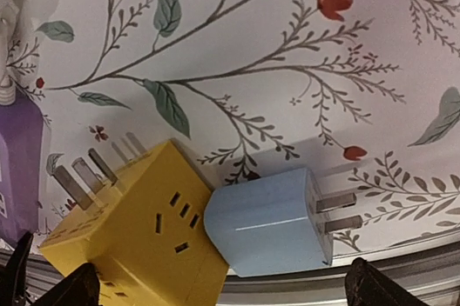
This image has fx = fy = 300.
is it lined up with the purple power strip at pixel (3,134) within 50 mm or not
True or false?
False.
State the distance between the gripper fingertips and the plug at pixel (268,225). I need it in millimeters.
26 mm.
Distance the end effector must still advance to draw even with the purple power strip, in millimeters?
54 mm.
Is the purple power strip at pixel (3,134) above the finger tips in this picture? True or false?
True.
